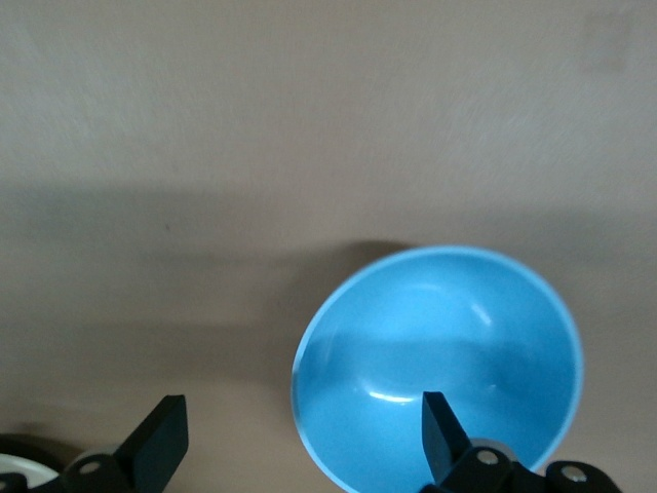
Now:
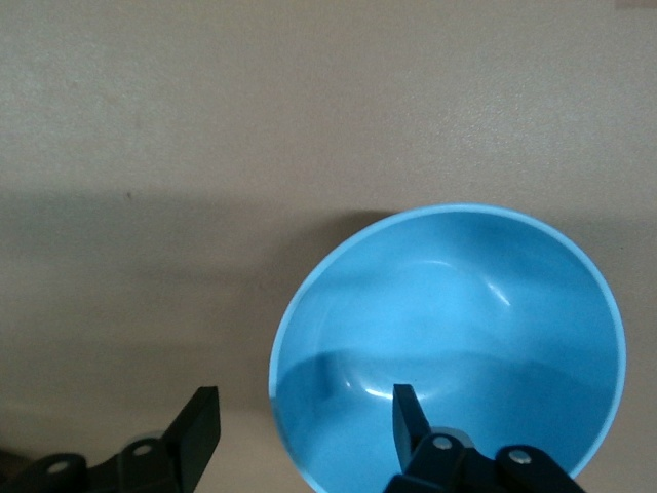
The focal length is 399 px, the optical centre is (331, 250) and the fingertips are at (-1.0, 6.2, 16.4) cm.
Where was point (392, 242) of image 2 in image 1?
[395, 274]
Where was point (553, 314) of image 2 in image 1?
[524, 328]
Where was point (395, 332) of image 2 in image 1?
[394, 342]
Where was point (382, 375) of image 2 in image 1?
[382, 379]
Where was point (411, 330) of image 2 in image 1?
[408, 341]
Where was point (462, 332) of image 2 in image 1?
[451, 342]
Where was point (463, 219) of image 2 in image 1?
[450, 256]
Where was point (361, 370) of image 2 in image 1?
[365, 374]
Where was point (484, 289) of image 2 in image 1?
[468, 309]
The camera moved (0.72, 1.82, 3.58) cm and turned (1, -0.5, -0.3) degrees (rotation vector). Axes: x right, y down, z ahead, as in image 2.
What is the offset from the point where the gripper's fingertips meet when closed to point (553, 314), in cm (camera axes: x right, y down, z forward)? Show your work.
In image 1: (524, 328)
Lens distortion: small
Without the rotation = (524, 328) rotated by (-1, 0.5, 0.3) degrees = (529, 337)
Parallax in x = 529 - 553 = -24 px
Pixels from centre = 529 - 331 = 198 px
Depth = (focal length × move right - pixels from centre × move ahead) / parallax = (399 × 0.72 - 198 × 3.58) / (-24) = (287.28 - 708.84) / (-24) = -421.56 / (-24) = 17.6 cm
Right of the camera = (x - centre x) × depth / focal length = (553 - 331) × 17.6 / 399 = 9.8 cm
Down from the camera = (y - centre y) × depth / focal length = (314 - 250) × 17.6 / 399 = 2.8 cm
Offset = (right, down, depth) - fingertips = (9.8, 2.8, 17.6) - (-1.0, 6.2, 16.4) = (10.8, -3.4, 1.2) cm
Is that point where the fingertips would close? no
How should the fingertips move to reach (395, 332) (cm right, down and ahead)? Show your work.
In image 1: (394, 342)
Lens distortion: small
Without the rotation = (394, 342) rotated by (-1, 0.5, 0.3) degrees = (397, 350)
Parallax in y = 350 - 332 = 18 px
Pixels from centre = 350 - 250 = 100 px
Depth = (focal length × move down - pixels from centre × move ahead) / parallax = (399 × 1.82 - 100 × 3.58) / 18 = (726.18 - 358) / 18 = 368.18 / 18 = 20.5 cm
Right of the camera = (x - centre x) × depth / focal length = (395 - 331) × 20.5 / 399 = 3.3 cm
Down from the camera = (y - centre y) × depth / focal length = (332 - 250) × 20.5 / 399 = 4.2 cm
Offset = (right, down, depth) - fingertips = (3.3, 4.2, 20.5) - (-1.0, 6.2, 16.4) = (4.3, -2.0, 4.1) cm
Is that point where the fingertips would close? no
